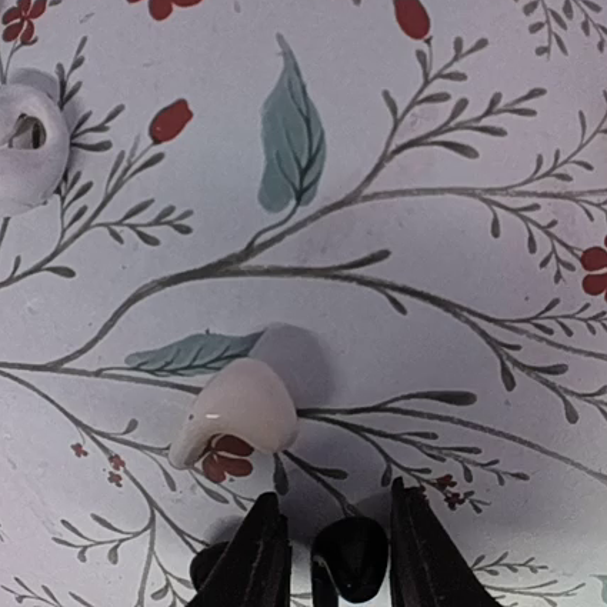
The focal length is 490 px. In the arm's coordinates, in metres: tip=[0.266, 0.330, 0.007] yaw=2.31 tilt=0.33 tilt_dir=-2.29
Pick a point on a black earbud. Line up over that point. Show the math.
Black earbud: pixel (350, 549)
Where the gripper would land: (338, 510)
Error right in the image ≈ 0.002 m
Error up in the image ≈ -0.003 m
Image right, in the arm's axes = (cos(yaw), sin(yaw)) = (cos(2.31), sin(2.31)) = (-0.674, 0.739)
Image up, in the arm's axes = (-sin(yaw), cos(yaw)) = (-0.739, -0.674)
Move = error right × image right + error up × image up = 0.002 × (-0.674, 0.739) + (-0.003) × (-0.739, -0.674) = (0.001, 0.004) m
New position = tip + move = (0.266, 0.330) + (0.001, 0.004) = (0.267, 0.334) m
Distance to move = √(0.001² + 0.004²) = 0.004 m
Lined up to begin with (within 0.02 m)? 0.004 < 0.02, so yes
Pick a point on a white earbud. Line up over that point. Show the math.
White earbud: pixel (246, 403)
Where the gripper would land: (338, 510)
Error right in the image ≈ -0.014 m
Error up in the image ≈ 0.030 m
Image right, in the arm's axes = (cos(yaw), sin(yaw)) = (cos(2.31), sin(2.31)) = (-0.674, 0.739)
Image up, in the arm's axes = (-sin(yaw), cos(yaw)) = (-0.739, -0.674)
Move = error right × image right + error up × image up = -0.014 × (-0.674, 0.739) + 0.030 × (-0.739, -0.674) = (-0.013, -0.031) m
New position = tip + move = (0.266, 0.330) + (-0.013, -0.031) = (0.253, 0.299) m
Distance to move = √((-0.013)² + (-0.031)²) = 0.034 m
Lined up to begin with (within 0.02 m)? 0.034 ≥ 0.02, so no
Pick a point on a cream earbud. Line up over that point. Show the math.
Cream earbud: pixel (17, 177)
Where the gripper would land: (338, 510)
Error right in the image ≈ -0.056 m
Error up in the image ≈ 0.072 m
Image right, in the arm's axes = (cos(yaw), sin(yaw)) = (cos(2.31), sin(2.31)) = (-0.674, 0.739)
Image up, in the arm's axes = (-sin(yaw), cos(yaw)) = (-0.739, -0.674)
Move = error right × image right + error up × image up = -0.056 × (-0.674, 0.739) + 0.072 × (-0.739, -0.674) = (-0.015, -0.090) m
New position = tip + move = (0.266, 0.330) + (-0.015, -0.090) = (0.251, 0.240) m
Distance to move = √((-0.015)² + (-0.090)²) = 0.091 m
Lined up to begin with (within 0.02 m)? 0.091 ≥ 0.02, so no
